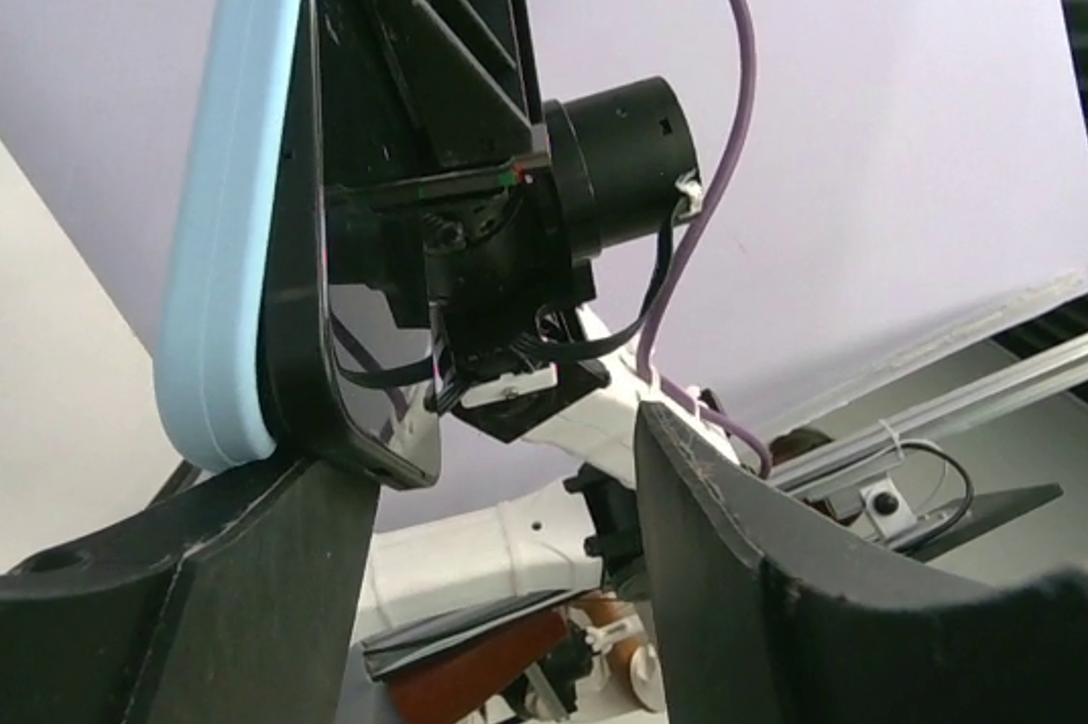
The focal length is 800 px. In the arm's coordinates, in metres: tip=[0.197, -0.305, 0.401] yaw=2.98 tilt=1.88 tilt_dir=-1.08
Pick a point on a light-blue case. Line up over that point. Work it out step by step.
Light-blue case: at (206, 375)
Spot straight below the gripper: (419, 455)
Offset right in the picture ≈ -0.032 m
Offset up in the picture ≈ -0.050 m, after correcting for the viewing angle (in raw pixels, the point is above the landing spot)
Picture right, in the arm's axes = (cos(yaw), sin(yaw)) = (cos(2.98), sin(2.98)) = (-0.987, 0.161)
Picture up, in the arm's axes = (-sin(yaw), cos(yaw)) = (-0.161, -0.987)
Move = offset right × picture right + offset up × picture up = -0.032 × (-0.987, 0.161) + (-0.050) × (-0.161, -0.987) = (0.040, 0.044) m
Target = tip + move = (0.197, -0.305) + (0.040, 0.044) = (0.237, -0.261) m
Distance to move = √(0.040² + 0.044²) = 0.059 m
Lined up before moving (within 0.02 m)? 0.059 ≥ 0.02, so no
